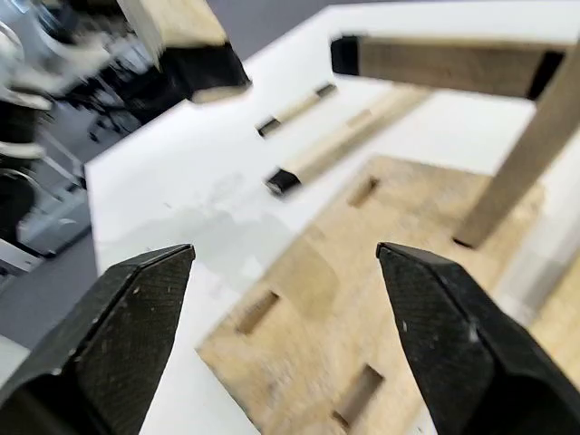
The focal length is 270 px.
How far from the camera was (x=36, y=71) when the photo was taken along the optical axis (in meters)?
0.220

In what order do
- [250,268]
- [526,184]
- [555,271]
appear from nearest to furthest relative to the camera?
[526,184] → [555,271] → [250,268]

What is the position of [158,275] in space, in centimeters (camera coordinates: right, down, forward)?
(-3.6, 1.2, 7.7)

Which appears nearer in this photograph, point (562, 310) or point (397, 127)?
point (562, 310)

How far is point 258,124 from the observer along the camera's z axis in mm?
458

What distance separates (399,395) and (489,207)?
0.115 metres

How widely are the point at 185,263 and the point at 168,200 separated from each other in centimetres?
35.4

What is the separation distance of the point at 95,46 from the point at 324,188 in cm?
23.3

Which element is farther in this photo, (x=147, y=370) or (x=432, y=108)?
(x=432, y=108)

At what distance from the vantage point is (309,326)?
18.8 centimetres

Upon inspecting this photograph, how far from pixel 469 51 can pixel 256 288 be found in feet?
0.636

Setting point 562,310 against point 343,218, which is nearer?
point 562,310

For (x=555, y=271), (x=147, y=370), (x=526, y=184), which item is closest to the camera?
(x=147, y=370)

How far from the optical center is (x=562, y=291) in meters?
0.153

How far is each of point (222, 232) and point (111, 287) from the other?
26.3cm

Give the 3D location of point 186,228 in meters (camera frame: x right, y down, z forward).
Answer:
(-0.131, -0.007, 0.356)

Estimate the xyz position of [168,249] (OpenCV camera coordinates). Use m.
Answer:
(-0.039, 0.005, 0.090)

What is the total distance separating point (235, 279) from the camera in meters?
0.275

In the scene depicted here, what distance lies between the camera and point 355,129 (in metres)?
0.315

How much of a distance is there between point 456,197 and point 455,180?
0.018 m

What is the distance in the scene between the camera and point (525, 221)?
0.585ft

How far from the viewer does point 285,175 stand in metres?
0.312

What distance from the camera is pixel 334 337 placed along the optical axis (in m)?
0.177
